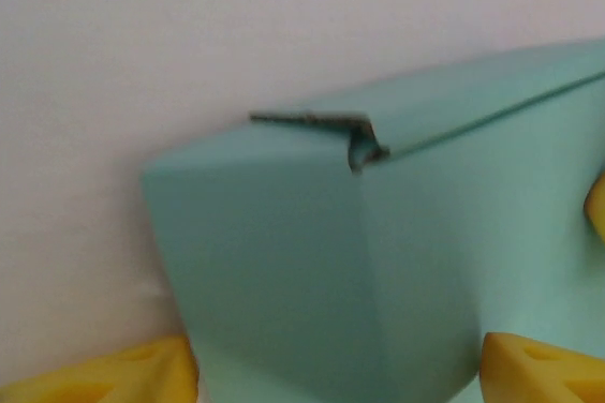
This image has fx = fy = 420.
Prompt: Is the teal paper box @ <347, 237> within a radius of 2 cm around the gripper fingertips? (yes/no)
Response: No

